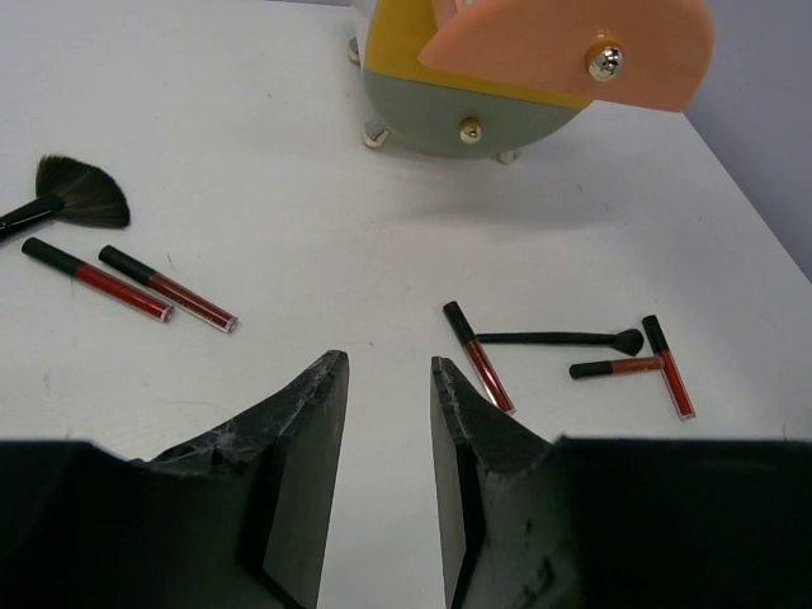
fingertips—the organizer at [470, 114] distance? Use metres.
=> 0.362 m
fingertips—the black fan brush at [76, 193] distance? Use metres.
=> 0.332 m
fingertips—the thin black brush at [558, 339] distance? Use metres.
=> 0.329 m
